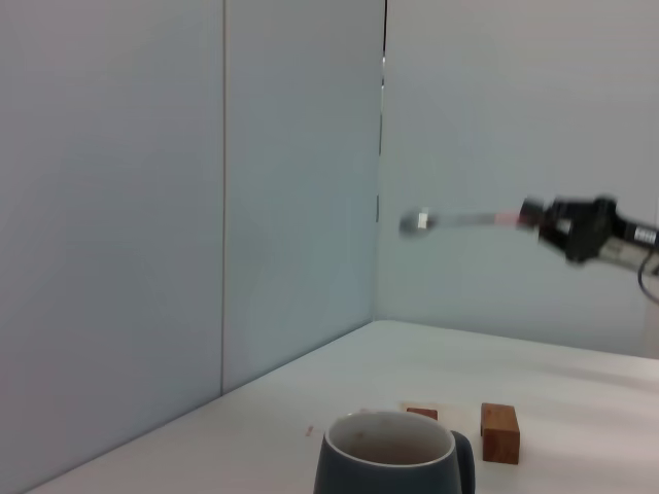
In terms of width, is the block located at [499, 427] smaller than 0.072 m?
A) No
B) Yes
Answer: B
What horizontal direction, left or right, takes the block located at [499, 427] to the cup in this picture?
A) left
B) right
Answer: A
